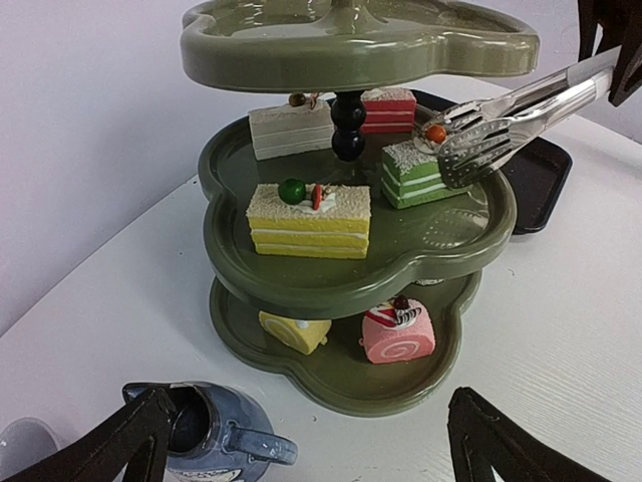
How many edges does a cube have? Twelve edges
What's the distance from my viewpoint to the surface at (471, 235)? 0.194 metres.
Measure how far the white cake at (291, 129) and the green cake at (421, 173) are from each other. About 0.115 metres, straight-line.
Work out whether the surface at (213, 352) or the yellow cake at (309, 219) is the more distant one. That would be the surface at (213, 352).
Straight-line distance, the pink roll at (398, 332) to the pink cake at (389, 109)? About 0.183 metres apart.
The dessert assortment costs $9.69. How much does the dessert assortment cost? The dessert assortment costs $9.69.
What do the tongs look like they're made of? The tongs look like they're made of shiny metal.
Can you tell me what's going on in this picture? A pair of metal tongs is held by a green slice of cake on a tiered stand filled with colourful little cakes, all on a white table.
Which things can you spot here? I can spot a green tiered stand, several small cakes and rolls, metal tongs, a dark tray, a blue-grey container with a handle, and black gripper fingers.
